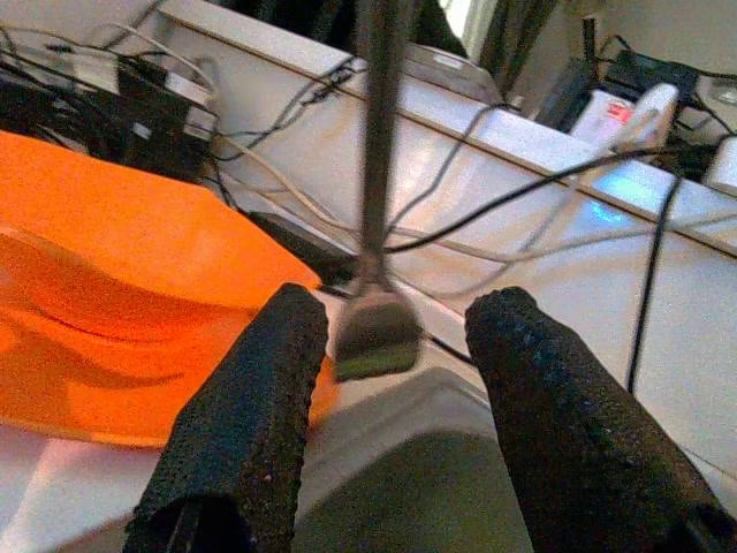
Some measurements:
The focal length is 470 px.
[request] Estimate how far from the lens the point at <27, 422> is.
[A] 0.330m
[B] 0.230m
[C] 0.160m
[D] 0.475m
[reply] C
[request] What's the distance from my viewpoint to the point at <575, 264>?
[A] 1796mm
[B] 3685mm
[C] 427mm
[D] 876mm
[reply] C
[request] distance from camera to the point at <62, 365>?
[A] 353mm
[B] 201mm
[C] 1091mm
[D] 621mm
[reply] B
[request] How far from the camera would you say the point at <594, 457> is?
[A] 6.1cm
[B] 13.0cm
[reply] A
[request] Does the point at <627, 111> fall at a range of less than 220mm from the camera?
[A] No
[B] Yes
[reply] A
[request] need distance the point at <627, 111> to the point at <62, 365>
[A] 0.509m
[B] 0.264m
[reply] A
